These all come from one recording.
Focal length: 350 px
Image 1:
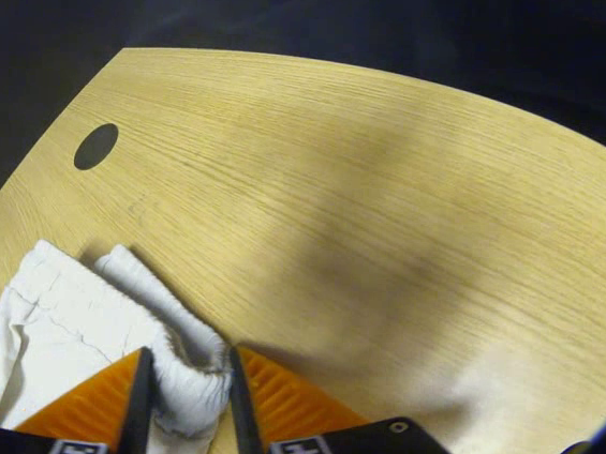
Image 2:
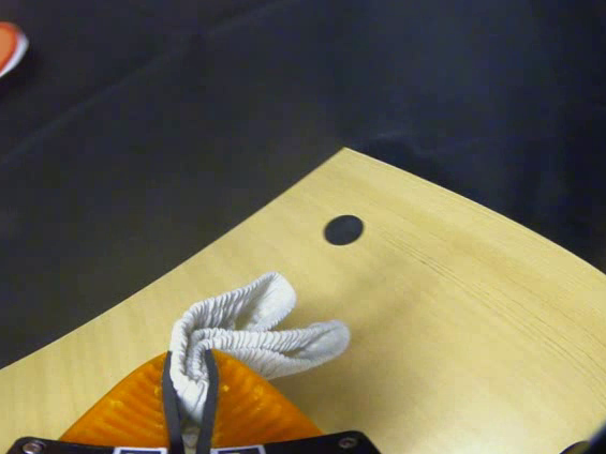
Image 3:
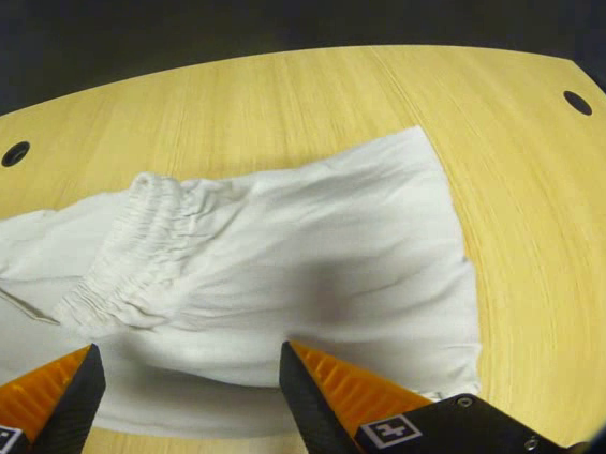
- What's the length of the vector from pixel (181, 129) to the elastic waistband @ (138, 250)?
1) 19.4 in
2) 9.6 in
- 2
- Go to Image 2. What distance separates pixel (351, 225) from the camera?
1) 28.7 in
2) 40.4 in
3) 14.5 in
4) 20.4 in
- 3
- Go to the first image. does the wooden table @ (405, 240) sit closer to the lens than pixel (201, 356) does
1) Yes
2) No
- 2
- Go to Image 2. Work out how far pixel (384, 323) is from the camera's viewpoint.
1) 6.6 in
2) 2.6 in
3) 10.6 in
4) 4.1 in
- 3
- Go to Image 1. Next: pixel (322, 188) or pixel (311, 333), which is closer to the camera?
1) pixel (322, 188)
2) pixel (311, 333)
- 2
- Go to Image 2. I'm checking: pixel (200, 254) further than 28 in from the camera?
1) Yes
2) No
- 2
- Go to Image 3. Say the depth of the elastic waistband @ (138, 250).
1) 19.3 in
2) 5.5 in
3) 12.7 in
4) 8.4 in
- 4
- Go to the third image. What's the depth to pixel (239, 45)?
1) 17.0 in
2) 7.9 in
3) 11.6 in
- 1
